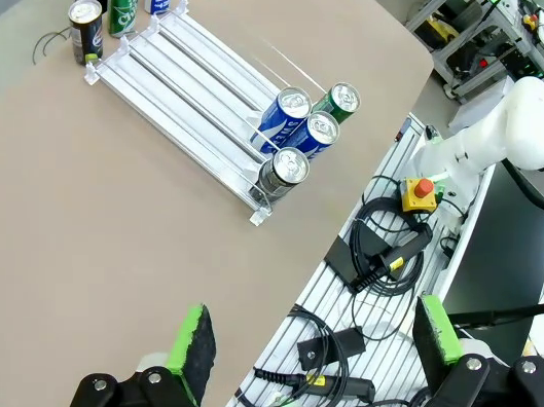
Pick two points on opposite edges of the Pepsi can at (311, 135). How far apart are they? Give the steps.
Real size: about 4.6 cm
Opposite edges: (301, 125), (325, 148)
Size in the image = sqrt((325 - 301)^2 + (148 - 125)^2) = 33 px
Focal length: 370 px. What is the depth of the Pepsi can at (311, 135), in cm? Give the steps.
Depth = focal length * real size / size in the image = 370 * 4.6 / 33 = 51.6 cm
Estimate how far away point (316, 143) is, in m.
0.517
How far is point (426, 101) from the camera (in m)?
2.267
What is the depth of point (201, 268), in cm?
54.2
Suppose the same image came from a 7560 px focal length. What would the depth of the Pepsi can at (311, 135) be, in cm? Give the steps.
Depth = focal length * real size / size in the image = 7560 * 4.6 / 33 = 1053.8 cm
